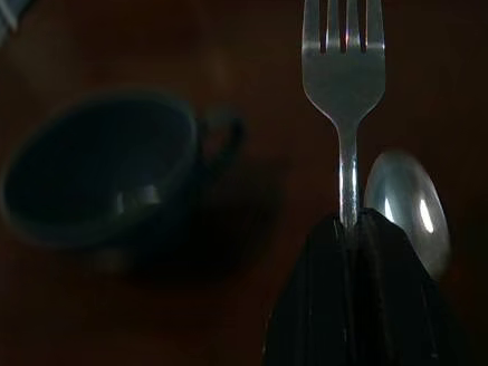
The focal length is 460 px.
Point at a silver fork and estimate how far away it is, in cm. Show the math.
Position in the image: (344, 79)
Endpoints: (304, 87), (384, 84)
Size in pixels = sqrt((384 - 304)**2 + (87 - 84)**2) = 80 px
True size ~ 2.2 cm
Depth = focal length * true size / size in pixels = 460 * 2.2 / 80 = 12.7 cm
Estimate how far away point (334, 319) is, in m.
0.07
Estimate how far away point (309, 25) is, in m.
0.14
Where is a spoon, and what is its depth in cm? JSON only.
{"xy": [401, 191], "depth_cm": 25.6}
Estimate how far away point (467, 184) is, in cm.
28.3
